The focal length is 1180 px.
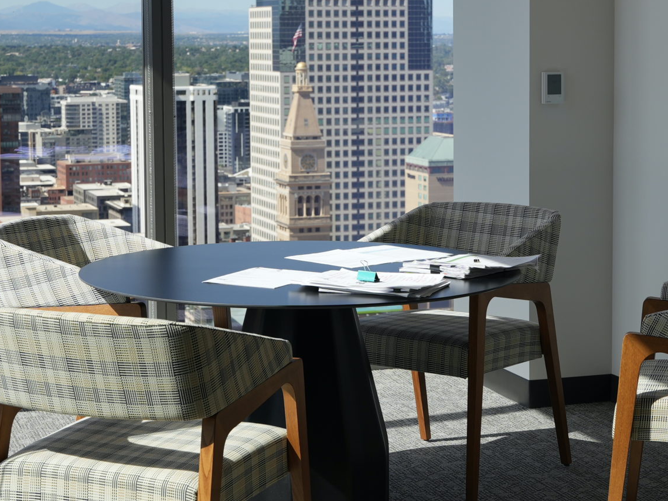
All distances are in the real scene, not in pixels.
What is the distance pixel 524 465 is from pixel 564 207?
1156 mm

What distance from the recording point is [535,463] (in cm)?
391

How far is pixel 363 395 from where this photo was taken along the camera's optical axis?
3173 millimetres

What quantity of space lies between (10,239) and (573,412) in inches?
85.7

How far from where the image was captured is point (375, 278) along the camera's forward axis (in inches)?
119

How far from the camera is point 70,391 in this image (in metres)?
2.36

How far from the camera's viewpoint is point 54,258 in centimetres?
361

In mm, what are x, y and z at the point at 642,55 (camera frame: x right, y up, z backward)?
(1171, 741, -4399)

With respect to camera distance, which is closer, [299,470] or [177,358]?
[177,358]

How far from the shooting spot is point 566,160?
456cm

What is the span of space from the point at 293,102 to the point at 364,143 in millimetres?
379

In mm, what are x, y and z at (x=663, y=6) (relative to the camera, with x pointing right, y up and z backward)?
(1209, 897, -4249)

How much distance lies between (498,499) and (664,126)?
158cm

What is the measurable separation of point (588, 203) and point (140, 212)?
1.93 metres

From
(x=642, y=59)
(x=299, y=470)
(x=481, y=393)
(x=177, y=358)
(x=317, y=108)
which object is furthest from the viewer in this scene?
(x=317, y=108)

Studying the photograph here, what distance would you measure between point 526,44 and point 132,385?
8.78 ft

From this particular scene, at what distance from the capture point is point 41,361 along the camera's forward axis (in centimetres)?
236

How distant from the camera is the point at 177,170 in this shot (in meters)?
5.23

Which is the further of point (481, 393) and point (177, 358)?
point (481, 393)

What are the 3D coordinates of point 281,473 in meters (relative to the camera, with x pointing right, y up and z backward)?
(-0.11, -0.50, -2.68)

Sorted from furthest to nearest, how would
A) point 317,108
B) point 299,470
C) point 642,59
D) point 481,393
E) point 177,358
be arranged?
point 317,108
point 642,59
point 481,393
point 299,470
point 177,358

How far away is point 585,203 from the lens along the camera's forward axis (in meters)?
4.62

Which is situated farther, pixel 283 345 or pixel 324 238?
pixel 324 238
